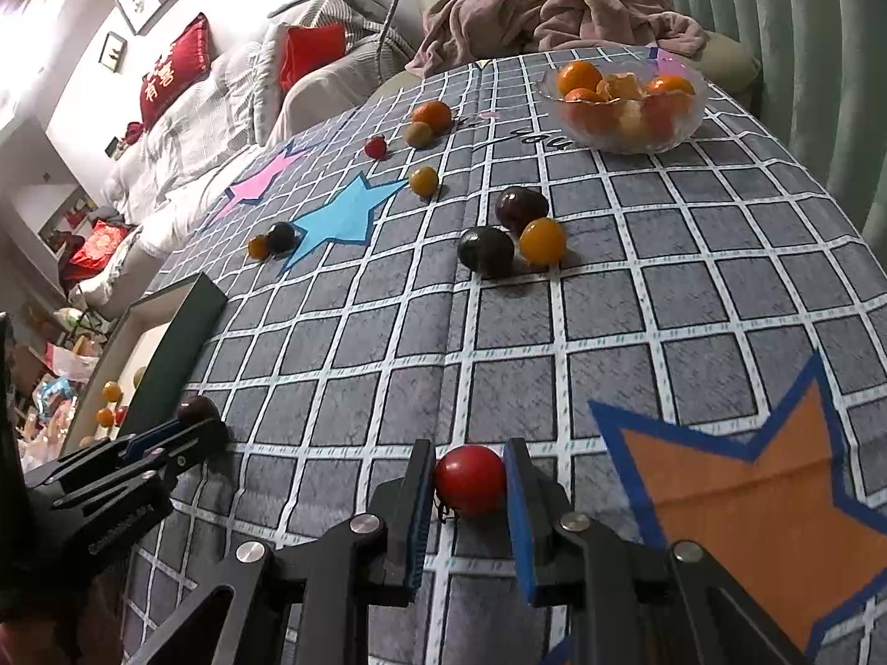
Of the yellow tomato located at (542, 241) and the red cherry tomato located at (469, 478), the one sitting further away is the yellow tomato.
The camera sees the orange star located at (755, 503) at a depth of 9 centimeters.
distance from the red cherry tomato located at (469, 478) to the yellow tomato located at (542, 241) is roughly 12 centimeters
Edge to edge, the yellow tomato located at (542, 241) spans 2 centimeters.
